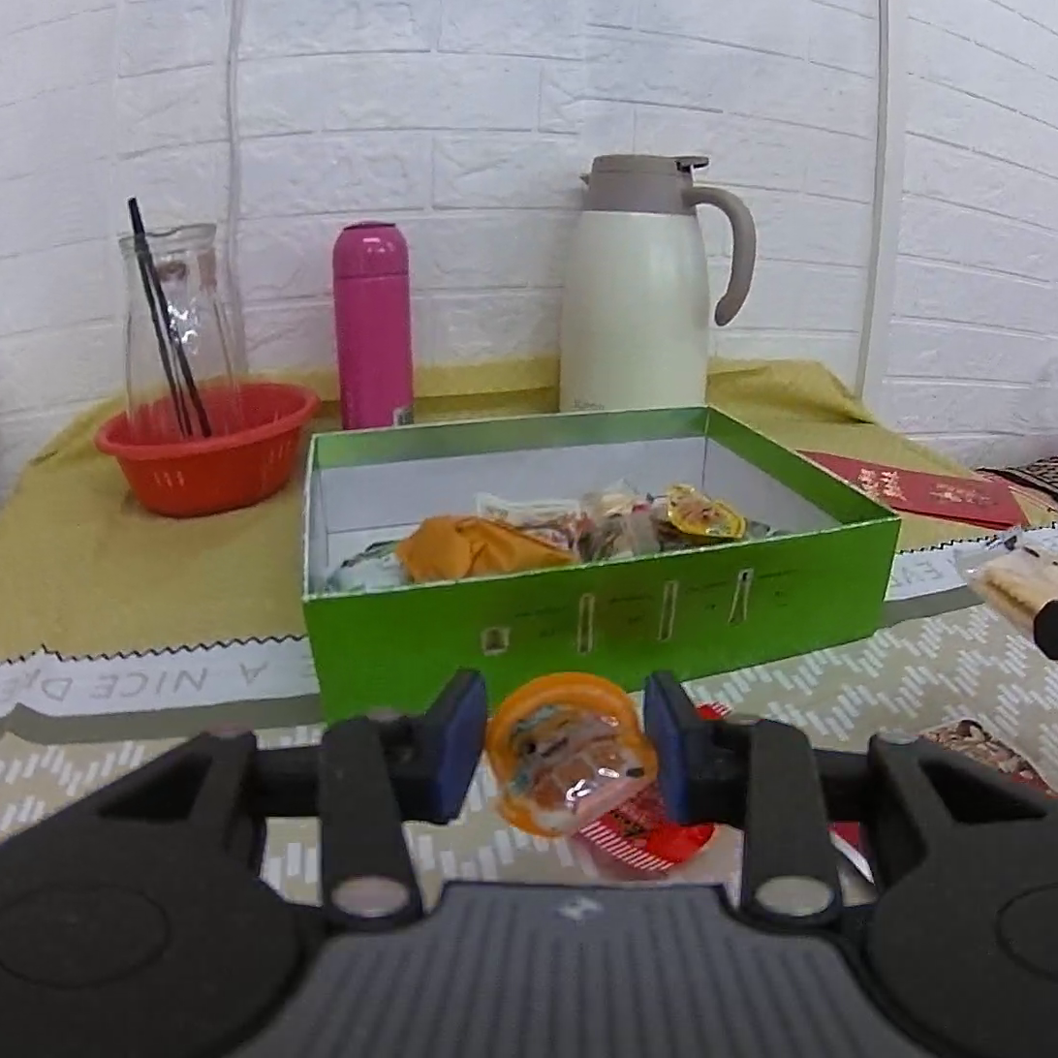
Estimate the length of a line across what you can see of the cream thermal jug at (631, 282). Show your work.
Physical span ≈ 15.6 cm
Opposite edges: (564, 278), (749, 291)
Span in pixels = √((749 − 564)² + (291 − 278)²) = 185 px
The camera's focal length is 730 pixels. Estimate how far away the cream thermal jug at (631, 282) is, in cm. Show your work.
Depth = focal length × physical span / span in pixels = 730 × 15.6 / 185 = 61.6 cm
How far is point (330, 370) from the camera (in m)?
0.627
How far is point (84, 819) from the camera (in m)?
0.060
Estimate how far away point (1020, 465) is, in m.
0.957
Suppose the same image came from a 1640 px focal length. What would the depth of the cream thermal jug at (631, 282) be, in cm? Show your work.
Depth = focal length × physical span / span in pixels = 1640 × 15.6 / 185 = 138.3 cm
